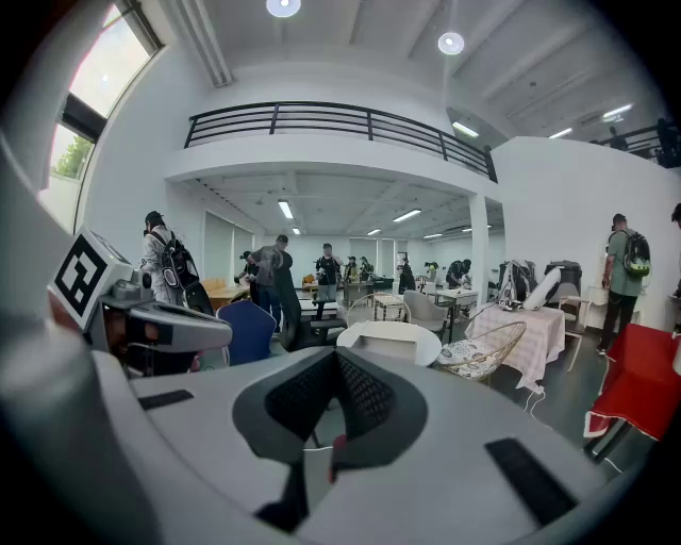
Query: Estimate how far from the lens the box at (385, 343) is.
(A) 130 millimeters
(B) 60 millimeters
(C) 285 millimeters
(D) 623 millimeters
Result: D
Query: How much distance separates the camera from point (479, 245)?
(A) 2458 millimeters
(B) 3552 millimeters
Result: A
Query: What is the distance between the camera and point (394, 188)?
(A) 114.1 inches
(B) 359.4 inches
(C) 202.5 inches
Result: A
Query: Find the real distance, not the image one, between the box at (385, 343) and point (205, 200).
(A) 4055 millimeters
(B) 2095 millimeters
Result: A
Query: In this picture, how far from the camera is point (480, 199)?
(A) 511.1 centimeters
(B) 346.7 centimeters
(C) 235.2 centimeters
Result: C
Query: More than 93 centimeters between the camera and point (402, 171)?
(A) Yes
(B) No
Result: A
